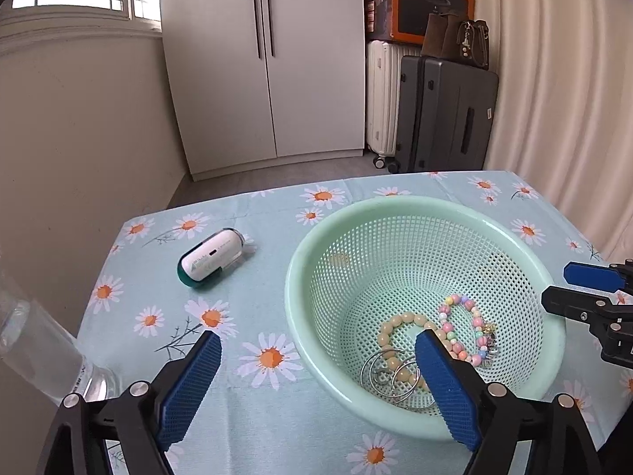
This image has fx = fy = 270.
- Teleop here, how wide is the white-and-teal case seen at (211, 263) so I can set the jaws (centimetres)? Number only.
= 3.9
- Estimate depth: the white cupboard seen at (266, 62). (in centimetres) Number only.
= 104.4
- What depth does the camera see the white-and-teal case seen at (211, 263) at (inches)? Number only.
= 10.6
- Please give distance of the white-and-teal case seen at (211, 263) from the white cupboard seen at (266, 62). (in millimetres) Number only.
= 1247
